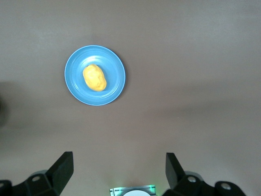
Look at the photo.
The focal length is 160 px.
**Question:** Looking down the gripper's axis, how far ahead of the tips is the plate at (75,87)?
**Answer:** Around 38.6cm forward.

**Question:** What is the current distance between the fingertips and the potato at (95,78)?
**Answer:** Estimated at 36.9cm.

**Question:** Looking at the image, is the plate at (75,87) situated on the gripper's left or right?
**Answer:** Should be left.

